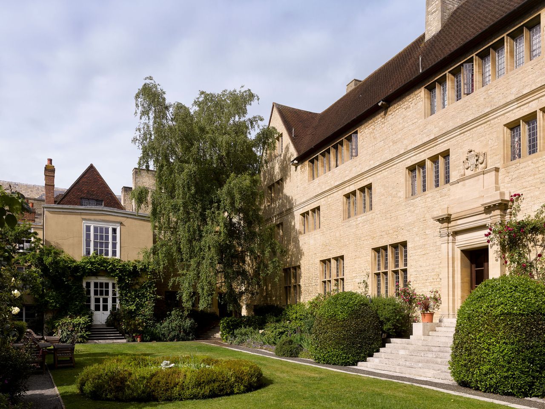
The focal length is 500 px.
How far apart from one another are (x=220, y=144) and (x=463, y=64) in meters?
11.7

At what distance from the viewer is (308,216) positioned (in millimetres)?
24297

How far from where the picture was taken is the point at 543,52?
1241cm

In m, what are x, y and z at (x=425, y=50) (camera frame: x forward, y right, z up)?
(18.33, 5.63, 5.65)

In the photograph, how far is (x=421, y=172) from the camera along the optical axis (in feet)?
55.2

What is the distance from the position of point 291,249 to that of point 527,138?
47.2ft

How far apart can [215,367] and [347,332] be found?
525 cm

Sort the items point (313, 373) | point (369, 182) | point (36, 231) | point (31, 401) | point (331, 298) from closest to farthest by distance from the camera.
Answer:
point (31, 401) → point (313, 373) → point (331, 298) → point (369, 182) → point (36, 231)

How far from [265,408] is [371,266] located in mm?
10447

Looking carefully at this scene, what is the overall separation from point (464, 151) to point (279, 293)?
14.5 m

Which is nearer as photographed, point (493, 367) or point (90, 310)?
point (493, 367)

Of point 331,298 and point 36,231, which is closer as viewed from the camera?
point 331,298

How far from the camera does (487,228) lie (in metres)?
13.5

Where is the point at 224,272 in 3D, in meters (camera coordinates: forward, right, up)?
(23.20, -2.25, -3.15)

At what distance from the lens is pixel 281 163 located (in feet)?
89.4

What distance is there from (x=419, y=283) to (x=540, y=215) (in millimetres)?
4921

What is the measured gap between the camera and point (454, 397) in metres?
9.52

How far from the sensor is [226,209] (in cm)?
2291

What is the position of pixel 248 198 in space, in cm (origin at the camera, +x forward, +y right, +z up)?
(2330, -114, 27)

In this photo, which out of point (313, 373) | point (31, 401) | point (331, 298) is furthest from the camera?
point (331, 298)

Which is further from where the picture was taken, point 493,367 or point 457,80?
point 457,80

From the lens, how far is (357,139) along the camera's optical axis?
810 inches

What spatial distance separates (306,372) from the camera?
42.6ft
